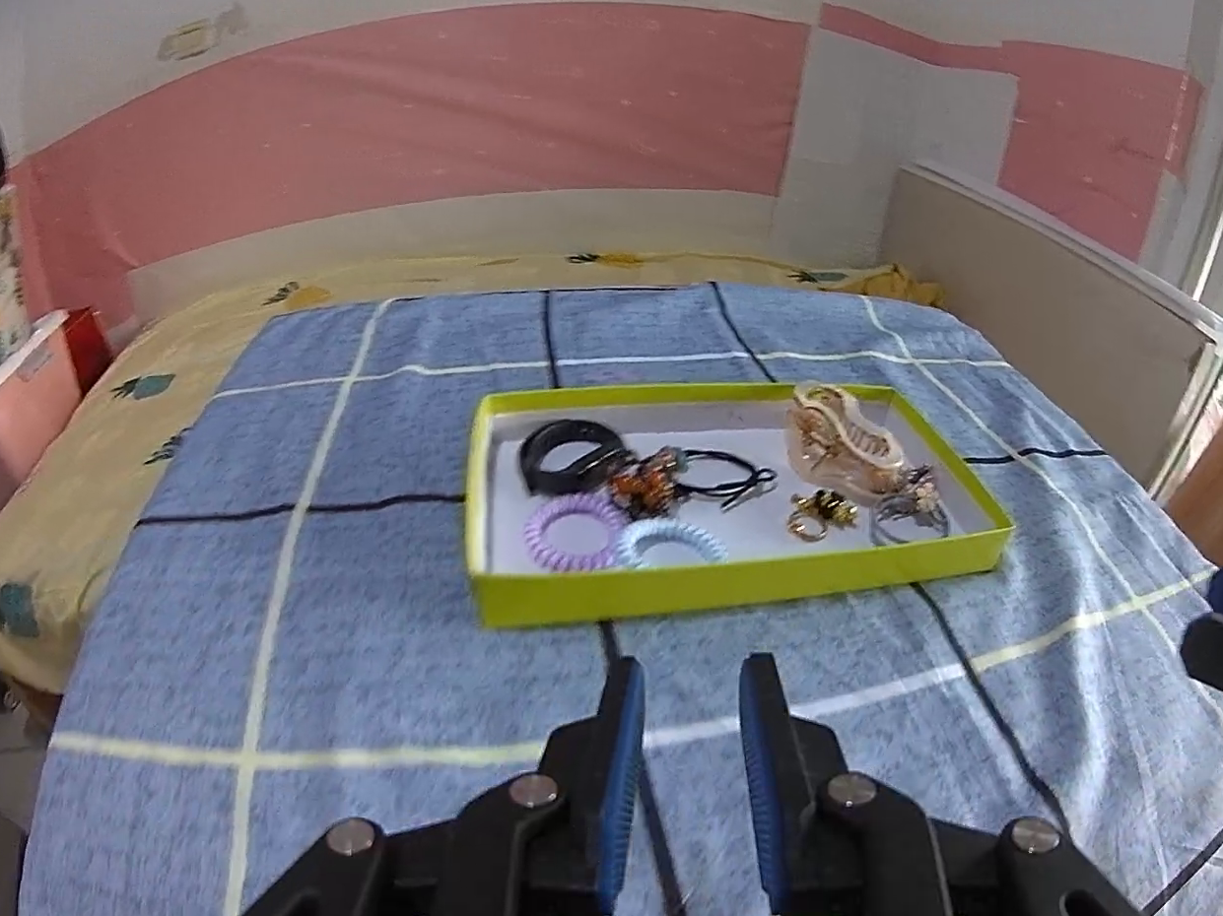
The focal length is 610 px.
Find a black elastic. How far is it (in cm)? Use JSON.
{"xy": [584, 474], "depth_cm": 31.4}
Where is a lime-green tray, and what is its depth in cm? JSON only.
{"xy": [535, 598], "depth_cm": 24.4}
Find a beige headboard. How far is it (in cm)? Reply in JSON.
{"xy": [1110, 340], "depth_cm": 79.6}
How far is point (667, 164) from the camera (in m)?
1.24
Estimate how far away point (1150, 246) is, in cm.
73.7
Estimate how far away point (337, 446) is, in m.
0.34
